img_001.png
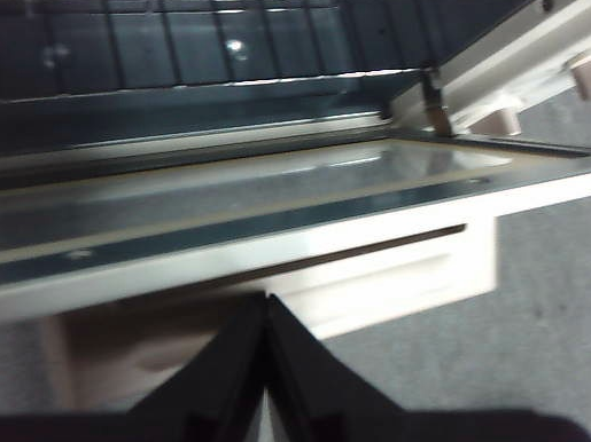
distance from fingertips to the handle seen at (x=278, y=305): 7 mm
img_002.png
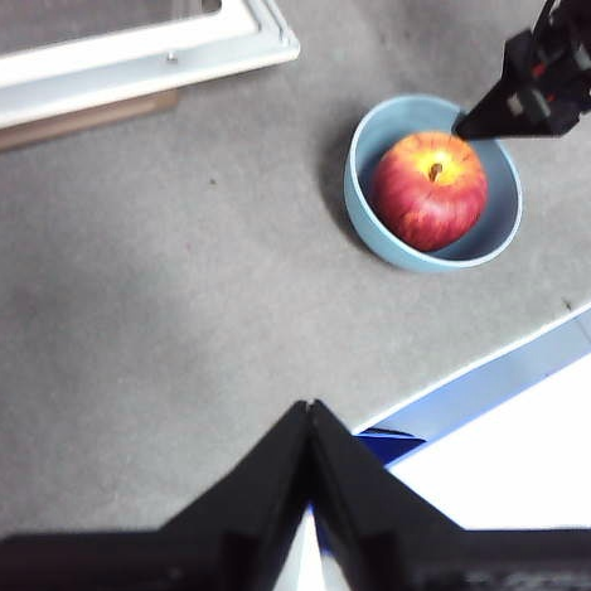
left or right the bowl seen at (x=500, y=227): Right
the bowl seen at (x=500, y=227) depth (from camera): 369 mm
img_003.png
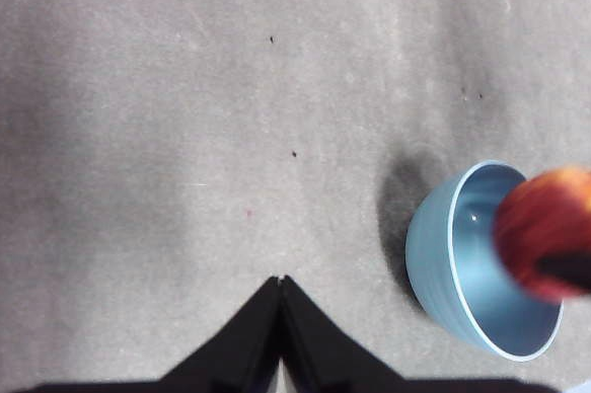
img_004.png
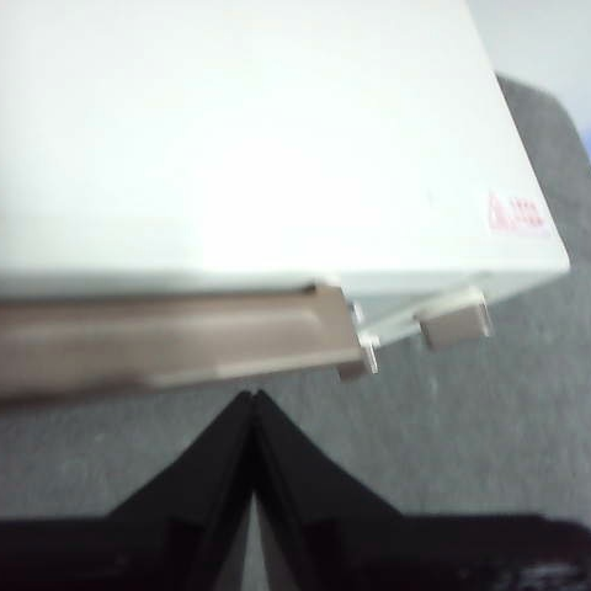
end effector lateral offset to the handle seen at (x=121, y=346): Left: 34 mm
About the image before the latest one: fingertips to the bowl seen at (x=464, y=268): 251 mm
